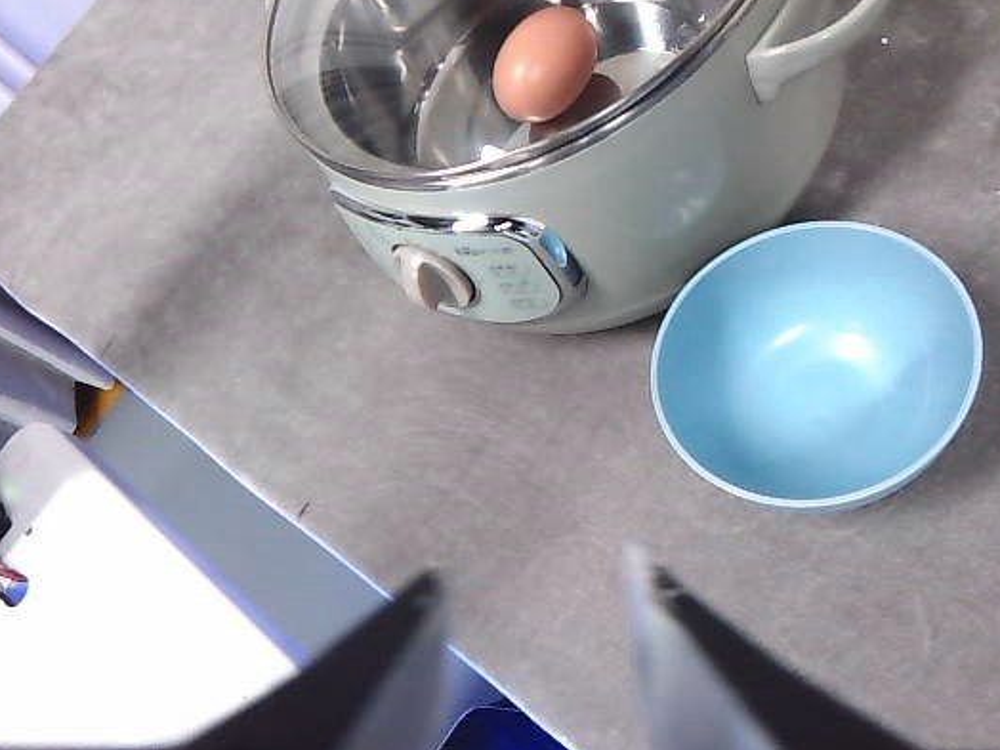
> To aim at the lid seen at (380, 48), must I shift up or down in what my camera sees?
Up.
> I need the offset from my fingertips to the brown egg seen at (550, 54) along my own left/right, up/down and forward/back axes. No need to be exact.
Right 0.00 m, then up 0.09 m, then forward 0.33 m.
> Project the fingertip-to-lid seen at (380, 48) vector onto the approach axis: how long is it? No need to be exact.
0.36 m.
